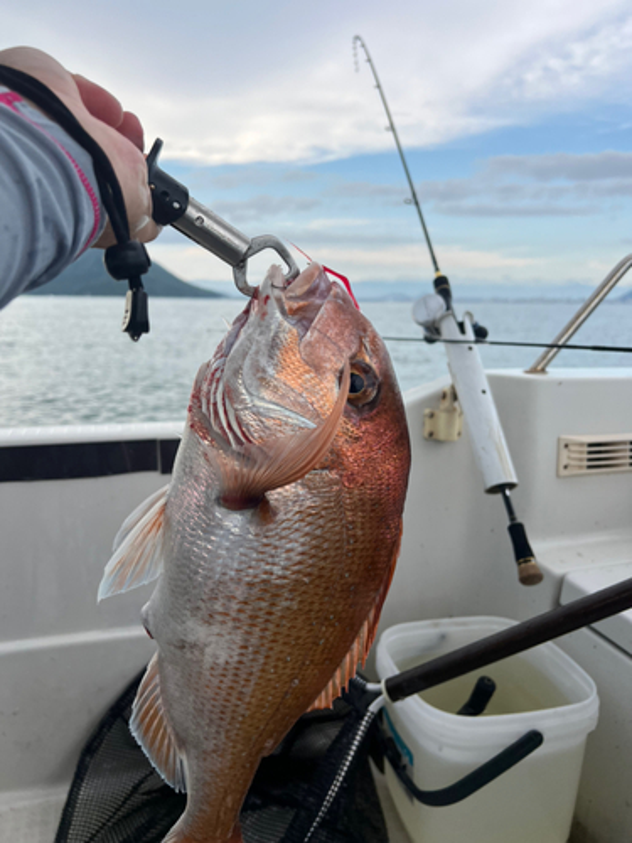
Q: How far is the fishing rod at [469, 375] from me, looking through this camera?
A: 230.7 cm
